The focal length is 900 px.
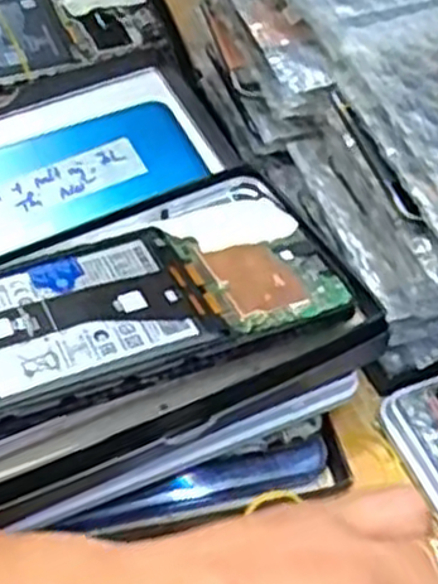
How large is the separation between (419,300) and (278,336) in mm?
60

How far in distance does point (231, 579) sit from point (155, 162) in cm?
22.5

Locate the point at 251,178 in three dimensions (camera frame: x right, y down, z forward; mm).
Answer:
(13, -48, 385)

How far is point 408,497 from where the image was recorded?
285mm

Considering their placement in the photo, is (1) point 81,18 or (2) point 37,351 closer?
(2) point 37,351

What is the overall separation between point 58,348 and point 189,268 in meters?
0.063

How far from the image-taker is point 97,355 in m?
0.315

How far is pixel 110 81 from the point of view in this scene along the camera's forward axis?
0.448 metres

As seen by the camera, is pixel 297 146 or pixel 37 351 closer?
pixel 37 351

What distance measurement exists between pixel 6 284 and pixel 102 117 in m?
0.130

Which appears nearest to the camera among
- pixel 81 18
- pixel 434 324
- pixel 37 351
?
pixel 37 351

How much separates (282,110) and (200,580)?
20.6 cm

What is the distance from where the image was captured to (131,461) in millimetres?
315

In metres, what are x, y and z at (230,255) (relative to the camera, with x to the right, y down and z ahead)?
(0.004, -0.014, 0.354)

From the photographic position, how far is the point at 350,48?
339 millimetres

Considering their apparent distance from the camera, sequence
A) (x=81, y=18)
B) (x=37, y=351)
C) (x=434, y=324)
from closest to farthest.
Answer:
1. (x=37, y=351)
2. (x=434, y=324)
3. (x=81, y=18)

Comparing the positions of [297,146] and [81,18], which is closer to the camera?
[297,146]

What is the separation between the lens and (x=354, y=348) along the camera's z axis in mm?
343

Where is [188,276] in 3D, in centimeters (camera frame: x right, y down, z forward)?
(-1.2, -0.6, 34.2)

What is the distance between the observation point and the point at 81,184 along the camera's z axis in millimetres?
412

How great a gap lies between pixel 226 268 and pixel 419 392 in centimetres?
9.8

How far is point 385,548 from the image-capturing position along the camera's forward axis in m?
0.272

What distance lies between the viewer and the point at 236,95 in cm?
39.9
